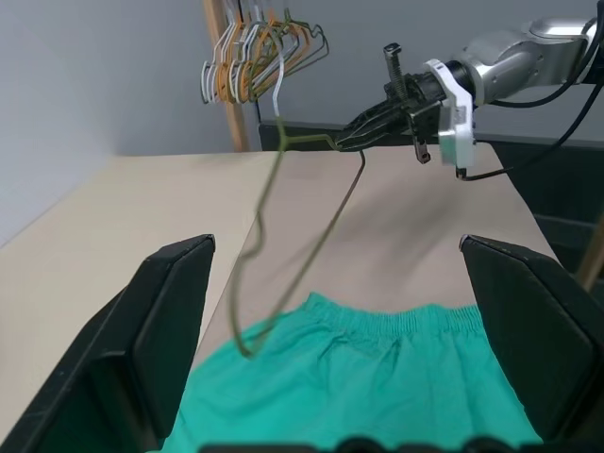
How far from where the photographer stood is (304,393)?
0.30 meters

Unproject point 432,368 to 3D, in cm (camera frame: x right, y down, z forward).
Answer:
(10.7, 11.3, 29.7)

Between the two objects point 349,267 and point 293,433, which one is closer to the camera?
point 293,433

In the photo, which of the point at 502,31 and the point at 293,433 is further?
the point at 502,31

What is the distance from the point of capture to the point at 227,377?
0.32 metres

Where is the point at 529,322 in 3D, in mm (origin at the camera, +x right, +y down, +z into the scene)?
(47, 19, 75)

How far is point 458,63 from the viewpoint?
356mm

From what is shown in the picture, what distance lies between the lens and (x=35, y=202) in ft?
2.07

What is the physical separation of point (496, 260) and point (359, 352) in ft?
0.84

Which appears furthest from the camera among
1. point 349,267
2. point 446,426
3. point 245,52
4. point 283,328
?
point 245,52

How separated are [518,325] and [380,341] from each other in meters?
0.27

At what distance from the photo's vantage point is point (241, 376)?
0.32 metres

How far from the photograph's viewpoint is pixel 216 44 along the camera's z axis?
0.67 meters

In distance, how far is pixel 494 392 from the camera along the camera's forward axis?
283 millimetres

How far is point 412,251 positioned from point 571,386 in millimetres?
398

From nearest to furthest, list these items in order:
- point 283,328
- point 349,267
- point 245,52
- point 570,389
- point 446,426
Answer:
point 570,389
point 446,426
point 283,328
point 349,267
point 245,52

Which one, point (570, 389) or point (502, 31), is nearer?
point (570, 389)

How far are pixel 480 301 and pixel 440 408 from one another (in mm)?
217

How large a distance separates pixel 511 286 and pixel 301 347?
0.27 metres

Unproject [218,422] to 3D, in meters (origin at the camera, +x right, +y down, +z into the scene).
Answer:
(-0.065, 0.154, 0.295)

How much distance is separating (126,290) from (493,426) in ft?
0.95

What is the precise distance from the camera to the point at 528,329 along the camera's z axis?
7.6 cm

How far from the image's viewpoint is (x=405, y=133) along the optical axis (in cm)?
36.6
